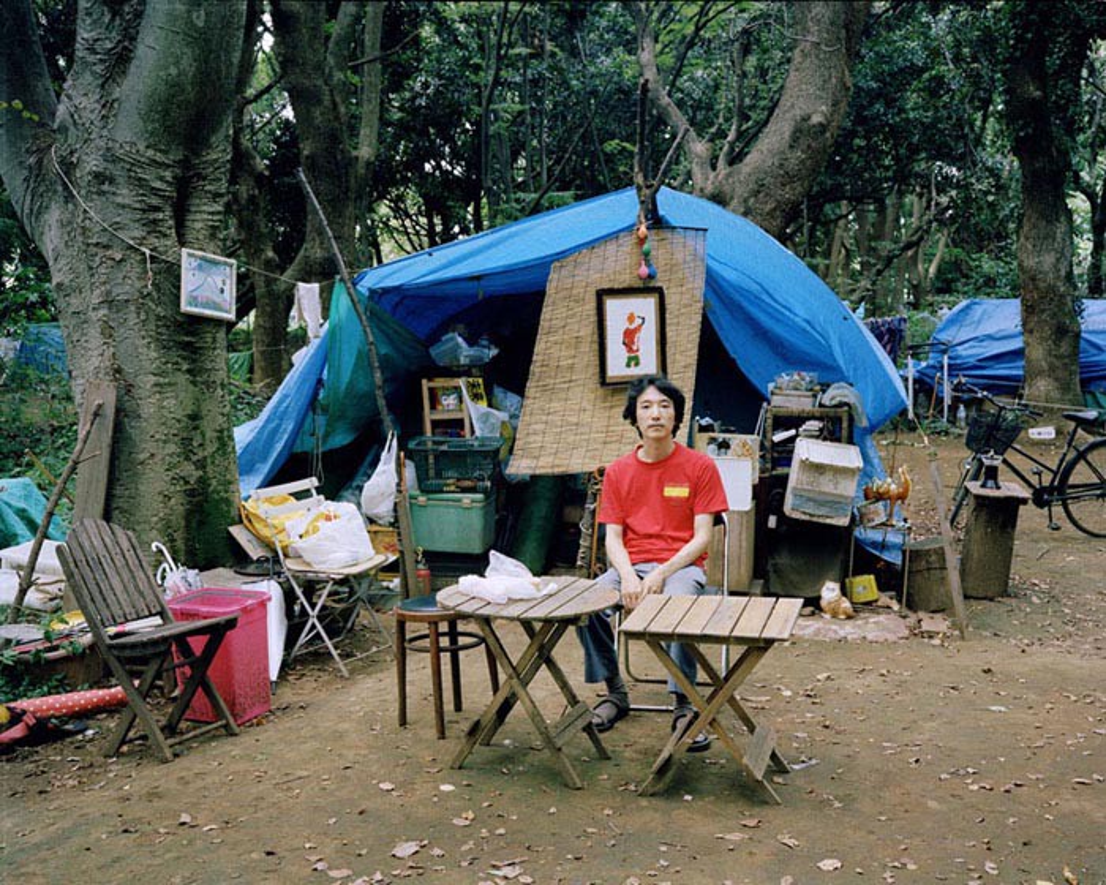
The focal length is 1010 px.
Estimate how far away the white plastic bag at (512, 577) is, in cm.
377.7
